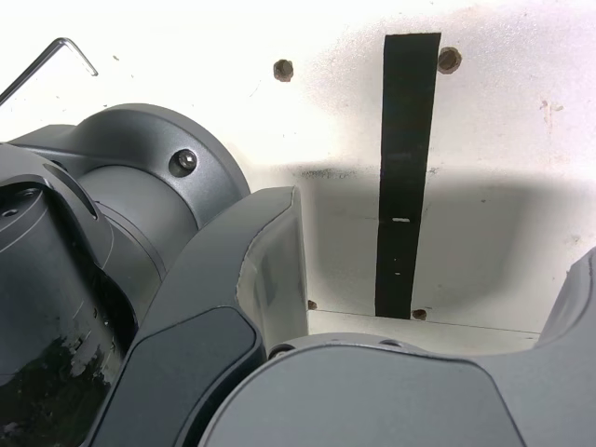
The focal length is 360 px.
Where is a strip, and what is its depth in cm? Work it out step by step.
Position in the image: (406, 168)
Opposite edges: (379, 171), (425, 176)
Apparent span = sqrt((425 - 379)^2 + (176 - 171)^2) = 46 px
Physical span ≈ 2.0 cm
Depth = focal length * physical span / apparent span = 360 * 2.0 / 46 = 15.7 cm
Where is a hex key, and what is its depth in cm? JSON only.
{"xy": [43, 60], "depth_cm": 16.9}
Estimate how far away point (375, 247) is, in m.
0.189
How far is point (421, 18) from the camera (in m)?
0.130
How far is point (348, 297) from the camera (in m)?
0.212
